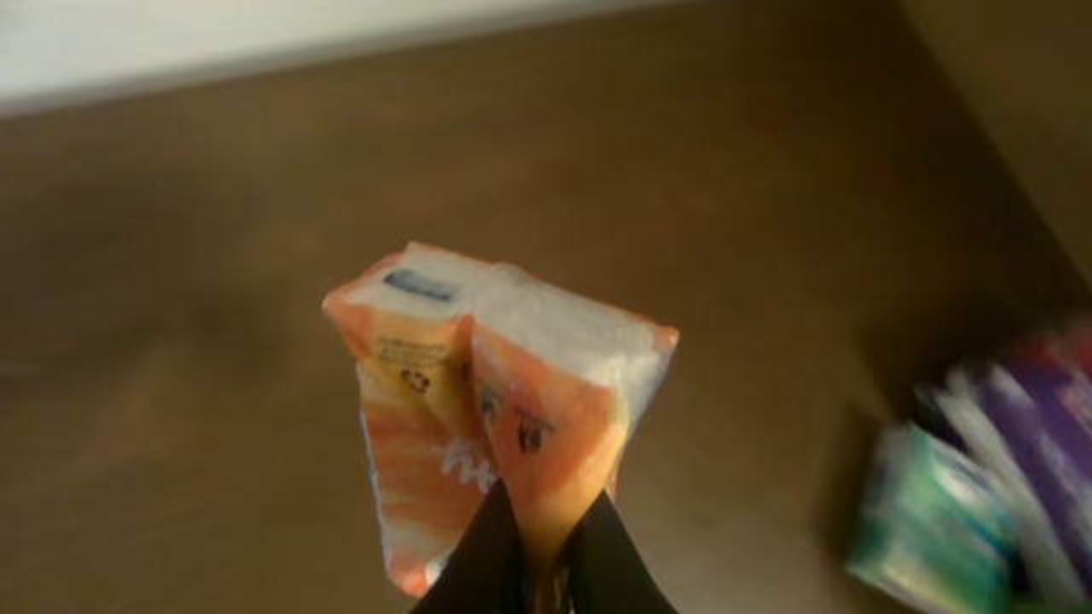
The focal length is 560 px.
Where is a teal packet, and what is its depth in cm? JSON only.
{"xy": [930, 502], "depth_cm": 26.9}
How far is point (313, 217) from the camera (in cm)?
24.4
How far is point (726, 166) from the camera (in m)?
0.323
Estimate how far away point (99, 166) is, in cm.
22.5
